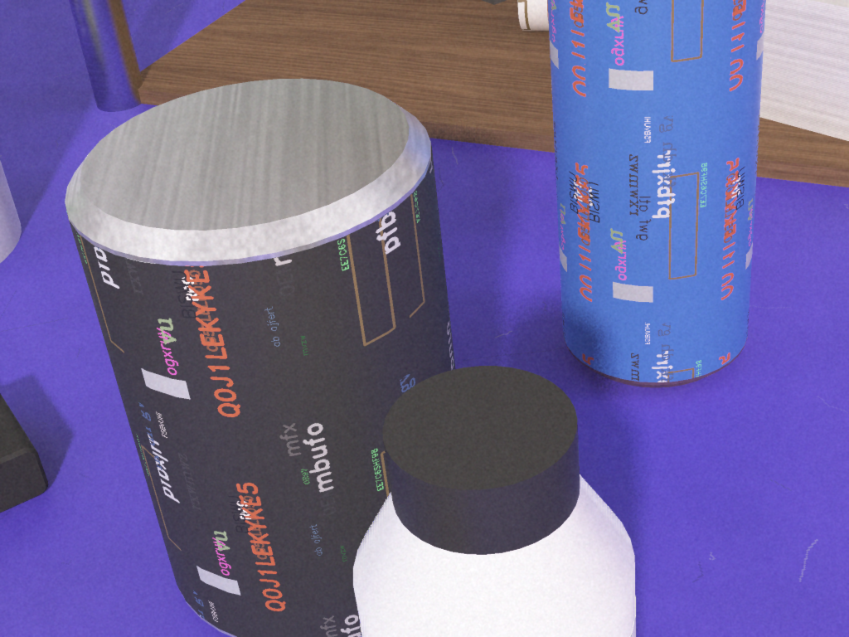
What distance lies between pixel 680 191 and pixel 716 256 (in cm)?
2.4

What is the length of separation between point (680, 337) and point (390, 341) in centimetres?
11.8

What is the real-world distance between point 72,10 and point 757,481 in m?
0.357

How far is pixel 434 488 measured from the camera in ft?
0.602

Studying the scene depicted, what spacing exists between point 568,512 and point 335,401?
6.7cm

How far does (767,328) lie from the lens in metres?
0.370

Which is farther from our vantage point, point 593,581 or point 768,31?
point 768,31

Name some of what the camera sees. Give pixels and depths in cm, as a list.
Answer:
- can [265,330]: 23.2 cm

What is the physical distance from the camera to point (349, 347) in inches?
9.47

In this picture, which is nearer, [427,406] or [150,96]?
[427,406]

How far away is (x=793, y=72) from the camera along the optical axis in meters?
0.448

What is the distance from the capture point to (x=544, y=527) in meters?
0.189

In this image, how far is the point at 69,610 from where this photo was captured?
30.3 centimetres

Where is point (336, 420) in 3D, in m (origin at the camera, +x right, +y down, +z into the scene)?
(-0.017, 0.020, 0.247)

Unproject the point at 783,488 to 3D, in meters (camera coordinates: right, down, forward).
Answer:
(0.089, 0.042, 0.313)

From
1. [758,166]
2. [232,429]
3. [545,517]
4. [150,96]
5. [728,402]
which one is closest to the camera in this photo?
[545,517]

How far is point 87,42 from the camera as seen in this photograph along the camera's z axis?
533mm

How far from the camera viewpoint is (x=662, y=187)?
31.2cm
